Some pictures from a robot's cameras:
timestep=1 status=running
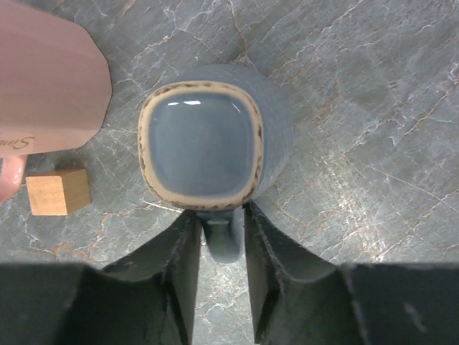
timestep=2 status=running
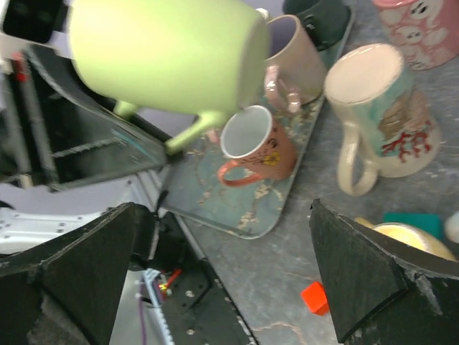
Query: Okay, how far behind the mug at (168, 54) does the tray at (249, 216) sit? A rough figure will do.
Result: 31 cm
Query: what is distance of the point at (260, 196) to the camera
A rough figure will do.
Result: 49 cm
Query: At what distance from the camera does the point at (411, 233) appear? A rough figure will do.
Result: 24 cm
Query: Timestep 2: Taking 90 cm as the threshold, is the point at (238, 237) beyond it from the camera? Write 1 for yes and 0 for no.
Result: 0
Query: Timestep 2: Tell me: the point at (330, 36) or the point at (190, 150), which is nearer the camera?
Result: the point at (330, 36)
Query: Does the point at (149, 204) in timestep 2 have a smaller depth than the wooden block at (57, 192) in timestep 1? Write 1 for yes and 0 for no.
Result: 0
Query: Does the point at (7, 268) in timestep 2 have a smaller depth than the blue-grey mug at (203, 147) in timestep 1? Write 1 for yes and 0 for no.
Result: 1
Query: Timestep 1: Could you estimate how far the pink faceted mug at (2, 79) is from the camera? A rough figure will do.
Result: 12 cm
